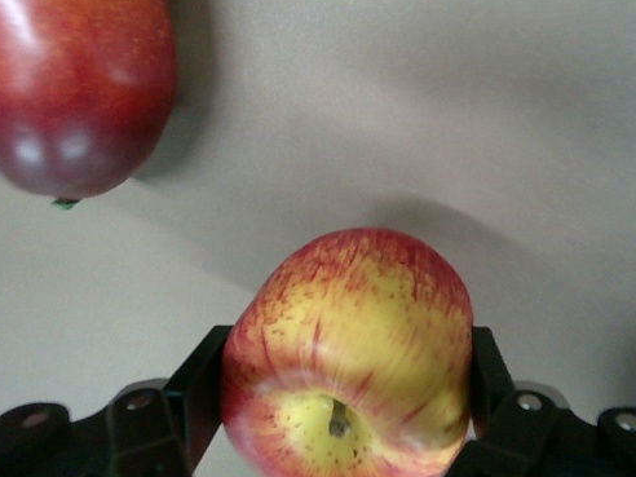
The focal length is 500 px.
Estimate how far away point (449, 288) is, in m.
0.15
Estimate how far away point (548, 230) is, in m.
0.19
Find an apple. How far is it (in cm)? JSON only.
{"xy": [347, 354], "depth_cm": 12.3}
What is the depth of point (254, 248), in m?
0.21
